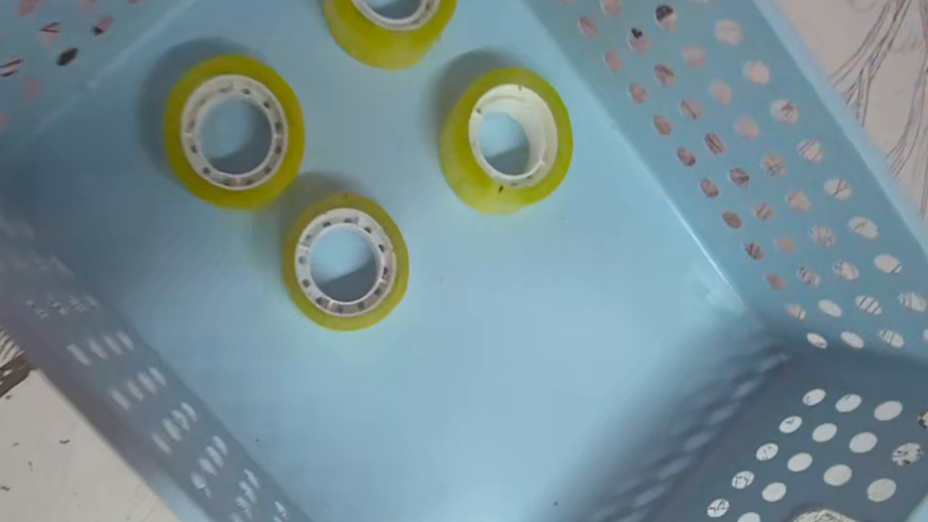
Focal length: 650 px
* **distance from camera to the blue basket:** 27.6 cm
* **the big yellow tape roll at pixel (234, 78) physical width:** 4.7 cm
